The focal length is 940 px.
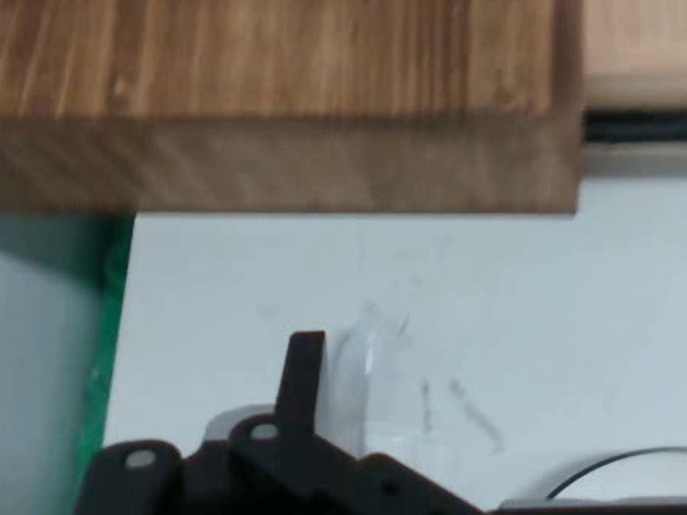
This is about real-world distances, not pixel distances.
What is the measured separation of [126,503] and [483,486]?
372 mm

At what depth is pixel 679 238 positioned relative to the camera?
49.0cm

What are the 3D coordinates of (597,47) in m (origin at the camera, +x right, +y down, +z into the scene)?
(0.112, -0.093, 0.413)

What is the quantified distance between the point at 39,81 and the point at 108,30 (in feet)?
0.129

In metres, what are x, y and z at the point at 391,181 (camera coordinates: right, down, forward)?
(0.025, -0.039, 0.478)

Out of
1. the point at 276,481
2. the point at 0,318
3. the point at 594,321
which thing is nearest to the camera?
the point at 276,481

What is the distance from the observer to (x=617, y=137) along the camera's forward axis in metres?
0.451

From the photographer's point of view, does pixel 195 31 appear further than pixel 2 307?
No

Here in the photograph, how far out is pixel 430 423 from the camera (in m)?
0.481

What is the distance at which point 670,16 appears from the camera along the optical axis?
0.507m

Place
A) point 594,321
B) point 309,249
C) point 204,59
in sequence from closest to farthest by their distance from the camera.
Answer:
1. point 204,59
2. point 594,321
3. point 309,249

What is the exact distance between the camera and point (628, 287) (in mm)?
486

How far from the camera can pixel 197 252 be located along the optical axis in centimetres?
53.8

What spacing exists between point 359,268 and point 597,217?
0.132 metres

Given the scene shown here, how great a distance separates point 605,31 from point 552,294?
0.149m

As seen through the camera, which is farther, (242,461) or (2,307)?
(2,307)

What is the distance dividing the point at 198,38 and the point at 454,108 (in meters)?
0.125

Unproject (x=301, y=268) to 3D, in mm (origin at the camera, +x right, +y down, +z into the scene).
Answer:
(-23, 6, 524)

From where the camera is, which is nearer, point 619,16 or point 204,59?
point 204,59

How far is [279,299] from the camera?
1.705 ft

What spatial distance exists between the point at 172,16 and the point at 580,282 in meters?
0.245

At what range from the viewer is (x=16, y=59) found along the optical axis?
0.450 metres

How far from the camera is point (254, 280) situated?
1.726ft
